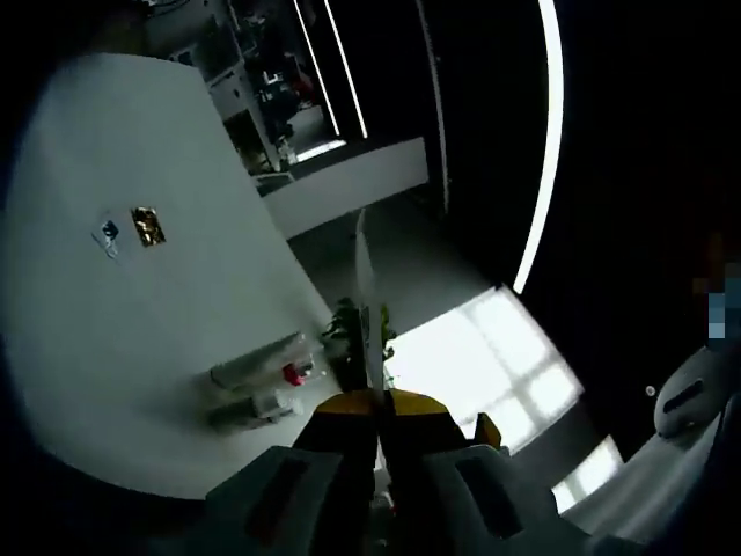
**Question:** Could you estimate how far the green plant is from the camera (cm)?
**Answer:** 114.5

